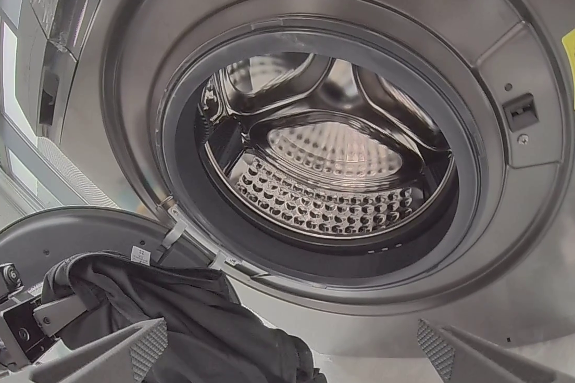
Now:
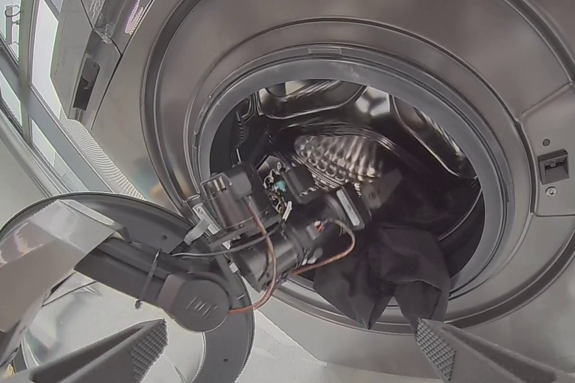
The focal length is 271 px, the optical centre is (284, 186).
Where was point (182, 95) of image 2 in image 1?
[140, 94]
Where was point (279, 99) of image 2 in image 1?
[247, 94]
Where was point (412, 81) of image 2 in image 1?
[358, 42]
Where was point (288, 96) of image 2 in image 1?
[256, 91]
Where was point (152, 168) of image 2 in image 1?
[123, 175]
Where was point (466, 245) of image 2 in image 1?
[447, 212]
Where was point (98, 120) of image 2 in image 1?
[65, 133]
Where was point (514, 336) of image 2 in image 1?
[511, 301]
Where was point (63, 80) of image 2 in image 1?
[28, 98]
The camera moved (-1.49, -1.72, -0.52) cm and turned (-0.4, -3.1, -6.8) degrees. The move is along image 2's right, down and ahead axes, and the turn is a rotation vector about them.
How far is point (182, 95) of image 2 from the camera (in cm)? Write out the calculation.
Same point in image 1: (140, 94)
Lens distortion: too large to triangulate
Depth by eye ≈ 24.1 cm
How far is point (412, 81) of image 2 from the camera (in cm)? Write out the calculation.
Same point in image 1: (358, 42)
Lens distortion: too large to triangulate
Depth by eye ≈ 15.2 cm
